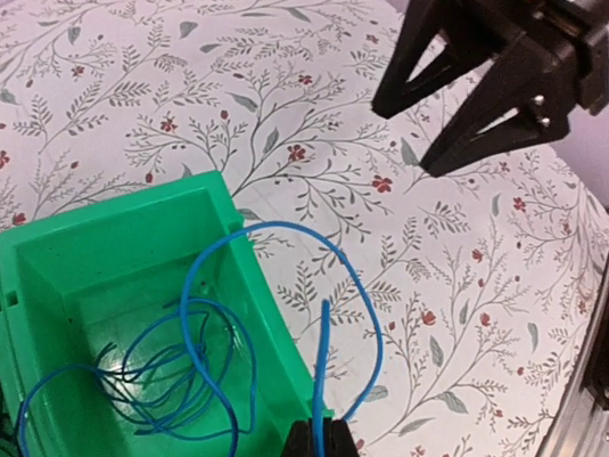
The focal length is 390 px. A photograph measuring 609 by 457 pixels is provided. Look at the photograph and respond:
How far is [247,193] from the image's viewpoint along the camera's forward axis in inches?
11.06

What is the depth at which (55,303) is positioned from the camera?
189 millimetres

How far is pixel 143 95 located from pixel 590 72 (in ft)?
1.021

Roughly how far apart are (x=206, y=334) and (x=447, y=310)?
0.589 ft

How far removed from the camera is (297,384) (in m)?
0.157

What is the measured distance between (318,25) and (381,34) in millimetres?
82

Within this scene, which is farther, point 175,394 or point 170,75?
point 170,75

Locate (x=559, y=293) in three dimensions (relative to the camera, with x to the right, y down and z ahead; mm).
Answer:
(252, 63, 323)

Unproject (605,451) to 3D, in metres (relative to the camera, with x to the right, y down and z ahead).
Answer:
(0.295, 0.219, 0.257)

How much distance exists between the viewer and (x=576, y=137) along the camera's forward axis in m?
0.445

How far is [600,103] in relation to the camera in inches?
5.66

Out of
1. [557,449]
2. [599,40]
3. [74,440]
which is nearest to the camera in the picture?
[599,40]

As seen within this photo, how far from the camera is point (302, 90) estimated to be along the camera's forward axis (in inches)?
13.49

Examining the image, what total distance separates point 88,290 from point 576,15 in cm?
29.4

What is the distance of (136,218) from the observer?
0.586 ft

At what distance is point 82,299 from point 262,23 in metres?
0.322

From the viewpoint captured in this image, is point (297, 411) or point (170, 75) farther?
point (170, 75)

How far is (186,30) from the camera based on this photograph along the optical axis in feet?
1.125

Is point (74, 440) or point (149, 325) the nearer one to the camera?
point (74, 440)

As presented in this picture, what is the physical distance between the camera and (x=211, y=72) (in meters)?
0.326

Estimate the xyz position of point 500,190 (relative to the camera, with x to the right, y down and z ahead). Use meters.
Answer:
(0.197, -0.039, 0.357)

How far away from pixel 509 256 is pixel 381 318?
0.497ft

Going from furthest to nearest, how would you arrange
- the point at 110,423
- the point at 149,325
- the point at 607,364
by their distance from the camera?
the point at 607,364 → the point at 149,325 → the point at 110,423
